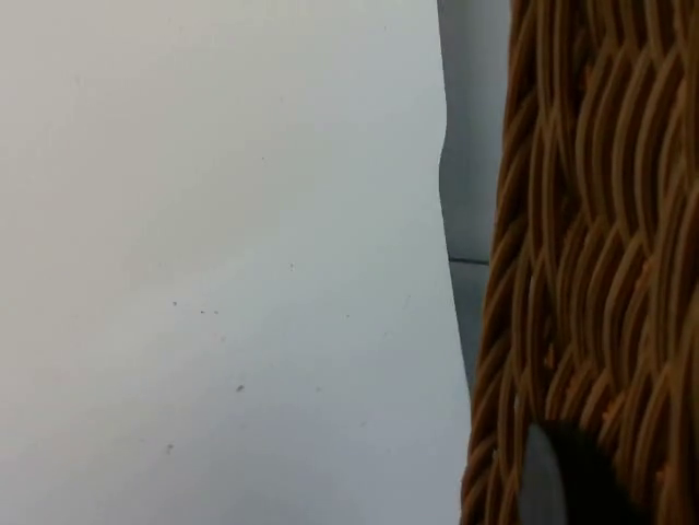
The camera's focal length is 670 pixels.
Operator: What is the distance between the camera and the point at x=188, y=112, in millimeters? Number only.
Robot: 343
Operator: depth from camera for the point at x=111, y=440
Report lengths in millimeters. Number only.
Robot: 322
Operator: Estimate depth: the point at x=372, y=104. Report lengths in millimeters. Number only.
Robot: 492
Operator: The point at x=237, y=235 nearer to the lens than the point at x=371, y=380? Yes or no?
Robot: Yes.
